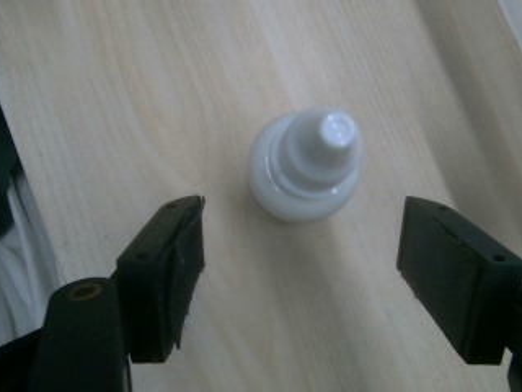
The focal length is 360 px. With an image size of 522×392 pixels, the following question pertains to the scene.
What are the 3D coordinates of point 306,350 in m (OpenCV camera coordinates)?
(0.018, 0.061, 0.140)

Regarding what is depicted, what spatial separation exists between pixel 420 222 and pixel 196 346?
9.7 cm

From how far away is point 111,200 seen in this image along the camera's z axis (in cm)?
14.2

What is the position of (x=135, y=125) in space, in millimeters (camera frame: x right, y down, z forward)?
(-50, -29, 145)

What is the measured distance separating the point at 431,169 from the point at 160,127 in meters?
0.114

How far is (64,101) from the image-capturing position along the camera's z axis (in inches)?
5.68

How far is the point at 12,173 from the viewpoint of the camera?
212mm

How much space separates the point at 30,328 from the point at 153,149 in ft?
0.490

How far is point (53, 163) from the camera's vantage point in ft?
0.467

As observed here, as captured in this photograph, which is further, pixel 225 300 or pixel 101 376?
pixel 225 300

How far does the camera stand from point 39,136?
14.3 centimetres

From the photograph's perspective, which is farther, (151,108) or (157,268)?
(151,108)

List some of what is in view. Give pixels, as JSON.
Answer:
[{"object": "small white bottle", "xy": [307, 163]}]

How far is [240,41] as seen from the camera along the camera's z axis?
14.9cm

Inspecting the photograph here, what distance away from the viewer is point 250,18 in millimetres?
149

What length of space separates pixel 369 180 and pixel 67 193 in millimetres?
122

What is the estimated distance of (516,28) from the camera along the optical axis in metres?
0.153
